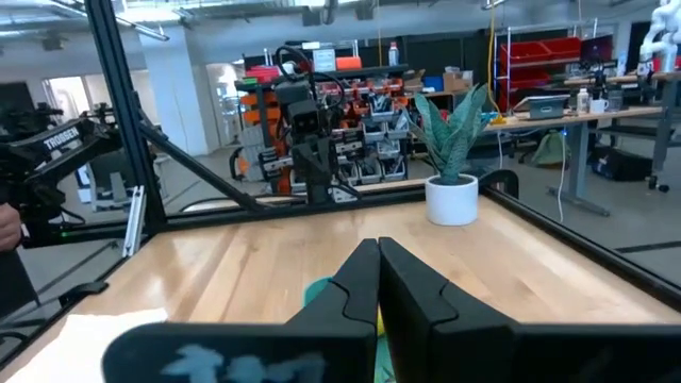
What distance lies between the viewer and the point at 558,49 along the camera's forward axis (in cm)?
350.0

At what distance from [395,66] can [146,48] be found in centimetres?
354.9

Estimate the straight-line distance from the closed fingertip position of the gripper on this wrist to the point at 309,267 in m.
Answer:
0.398

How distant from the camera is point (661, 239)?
75.22 inches

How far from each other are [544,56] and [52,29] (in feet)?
17.346

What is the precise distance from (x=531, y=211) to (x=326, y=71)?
1.563 meters

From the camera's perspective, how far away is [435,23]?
4.040m

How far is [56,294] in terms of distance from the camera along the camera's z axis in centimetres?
188.1

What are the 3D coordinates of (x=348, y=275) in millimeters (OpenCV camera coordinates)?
(1, 19, 77)

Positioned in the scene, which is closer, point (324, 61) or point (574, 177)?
point (324, 61)

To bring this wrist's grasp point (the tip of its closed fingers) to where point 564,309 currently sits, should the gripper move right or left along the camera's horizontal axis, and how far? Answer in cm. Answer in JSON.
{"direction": "right", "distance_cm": 22.3}

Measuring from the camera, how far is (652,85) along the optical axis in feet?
7.771

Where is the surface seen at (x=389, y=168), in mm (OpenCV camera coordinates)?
(297, -141, 2119)

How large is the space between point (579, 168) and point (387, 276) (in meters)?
3.012

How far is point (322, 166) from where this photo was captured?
0.555m

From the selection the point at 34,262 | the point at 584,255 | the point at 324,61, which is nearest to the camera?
the point at 584,255

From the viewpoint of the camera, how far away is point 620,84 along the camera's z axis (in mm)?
2283

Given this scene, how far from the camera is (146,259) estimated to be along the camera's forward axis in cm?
57.2

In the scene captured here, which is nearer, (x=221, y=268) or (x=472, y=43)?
(x=221, y=268)

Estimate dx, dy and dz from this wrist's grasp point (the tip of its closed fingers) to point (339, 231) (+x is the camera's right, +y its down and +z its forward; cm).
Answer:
(-1.4, 5.2, 50.0)

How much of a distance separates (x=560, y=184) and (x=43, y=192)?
3.045 meters

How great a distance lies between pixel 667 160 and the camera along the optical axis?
299.3 cm

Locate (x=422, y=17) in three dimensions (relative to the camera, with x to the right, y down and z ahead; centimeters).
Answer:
(96.5, -207.0, 405.9)

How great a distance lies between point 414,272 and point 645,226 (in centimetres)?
272.7

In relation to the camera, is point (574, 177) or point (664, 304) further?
point (574, 177)

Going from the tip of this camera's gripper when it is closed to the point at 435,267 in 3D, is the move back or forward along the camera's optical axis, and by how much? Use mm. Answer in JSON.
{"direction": "forward", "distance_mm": 352}

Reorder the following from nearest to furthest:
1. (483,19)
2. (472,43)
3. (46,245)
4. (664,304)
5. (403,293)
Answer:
(403,293)
(664,304)
(46,245)
(472,43)
(483,19)
